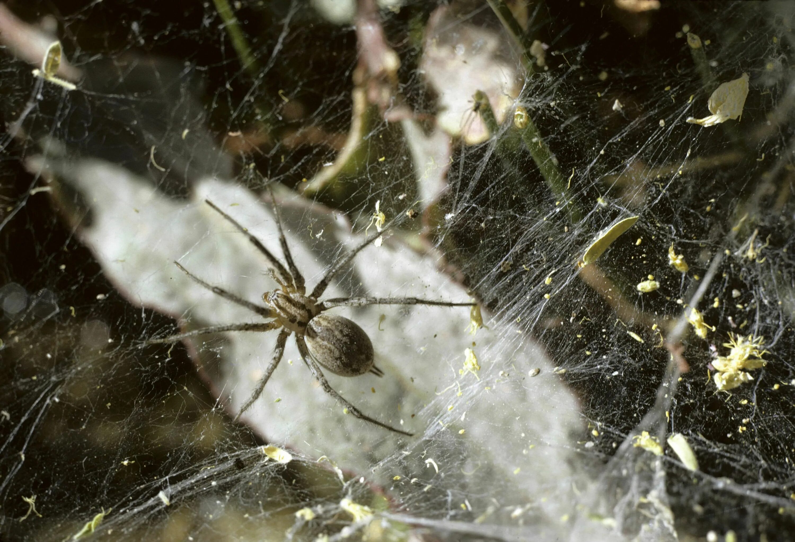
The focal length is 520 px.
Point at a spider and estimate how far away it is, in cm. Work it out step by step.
Location: (306, 320)
Edge pixels: (175, 262), (411, 435)
Span in pixels = √((411 - 175)² + (435 - 262)²) = 293 px
Real span ≈ 2.8 cm
Distance = focal length · real span / span in pixels = 520 · 2.8 / 293 = 5.0 cm
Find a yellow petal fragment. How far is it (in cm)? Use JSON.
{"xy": [725, 103], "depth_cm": 4.5}
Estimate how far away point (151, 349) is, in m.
0.046
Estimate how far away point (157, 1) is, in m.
0.043
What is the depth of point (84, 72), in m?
0.043
